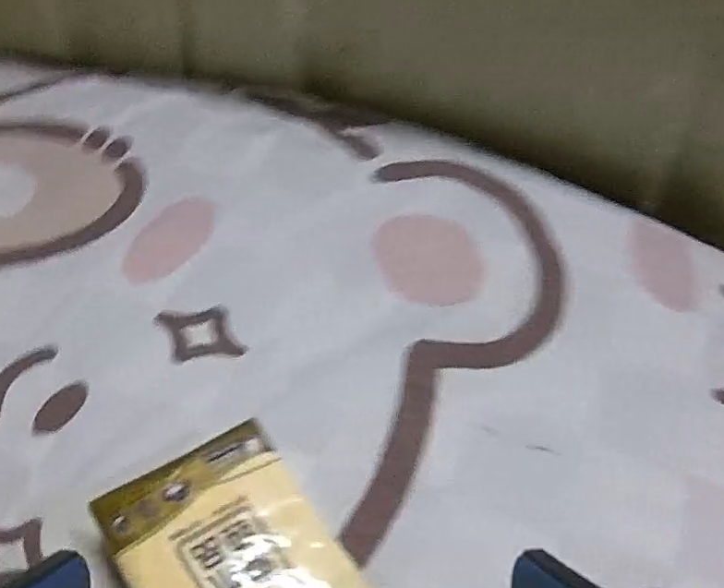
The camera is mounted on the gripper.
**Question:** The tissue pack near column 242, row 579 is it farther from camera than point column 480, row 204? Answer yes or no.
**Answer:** no

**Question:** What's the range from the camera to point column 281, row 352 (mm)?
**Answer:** 240

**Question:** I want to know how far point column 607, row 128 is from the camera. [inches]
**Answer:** 11.9

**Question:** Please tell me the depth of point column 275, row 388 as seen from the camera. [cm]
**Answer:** 23.0

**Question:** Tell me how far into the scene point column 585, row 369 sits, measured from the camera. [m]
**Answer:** 0.244

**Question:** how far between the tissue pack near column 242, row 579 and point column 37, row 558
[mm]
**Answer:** 73

